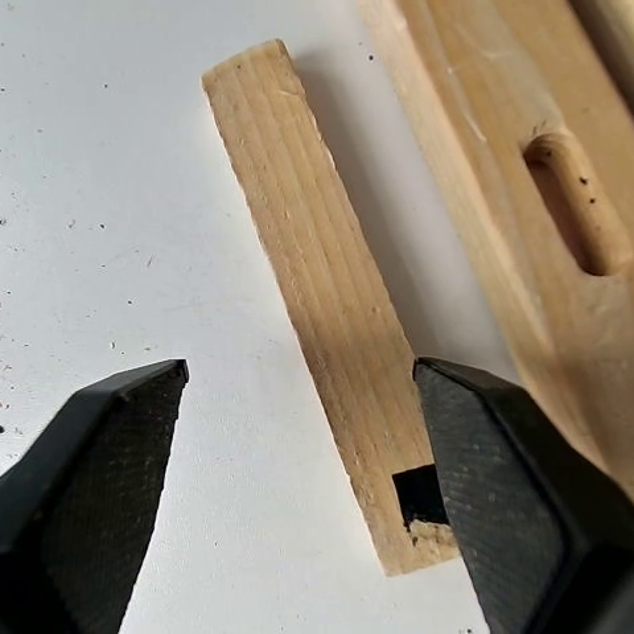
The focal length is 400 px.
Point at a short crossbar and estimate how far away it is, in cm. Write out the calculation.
Pixel: (316, 292)
Edges: (245, 52), (435, 563)
Apparent size = √((435 - 245)² + (563 - 52)²) = 545 px
Actual size ≈ 15.9 cm
Depth = focal length × actual size / apparent size = 400 × 15.9 / 545 = 11.7 cm
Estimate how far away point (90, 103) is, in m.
0.146
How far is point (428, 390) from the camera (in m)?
0.089
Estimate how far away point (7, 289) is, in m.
0.140
